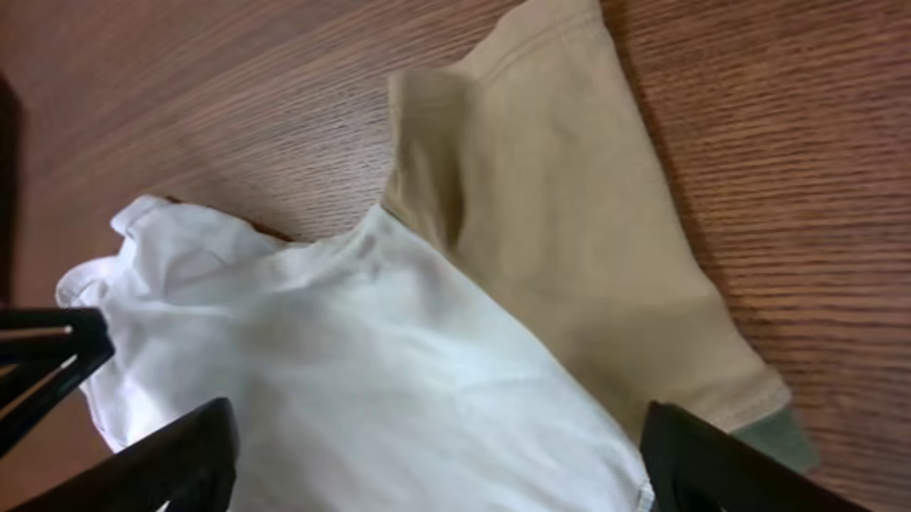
**Question:** What is the fingertip distance to the tan sleeve located at (571, 243), in inches?
**Answer:** 3 inches

